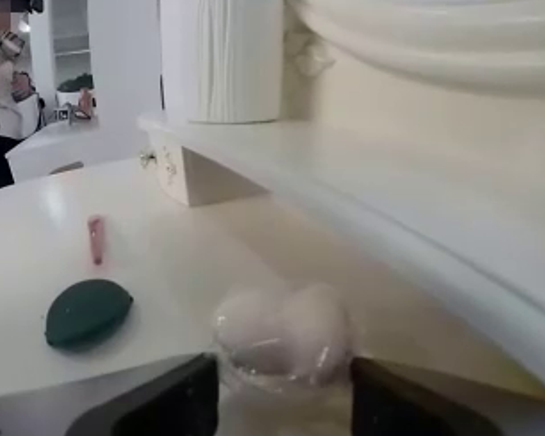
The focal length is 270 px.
How much farther into the scene does the surface at 207,77 lie than the surface at 374,383? Answer in a sentence. It's 13.6 centimetres farther away.
Need to know the nearer one: the surface at 123,185 or the surface at 435,232. Tell me briefly. The surface at 435,232, it seems.
camera to the surface at 453,210 distance pls
Answer in a sentence. Its depth is about 8.4 centimetres.
Where along the depth axis is the surface at 138,107, counting from the camera? Tell me briefly. Depth: 92.8 centimetres.
What's the depth of the surface at 259,335 in this frame? Tell me briefly. Around 9.0 centimetres.
If you stretched a string from the surface at 374,383 straight to the surface at 207,77, how long would it be? Tell me briefly. About 22.9 centimetres, straight-line.
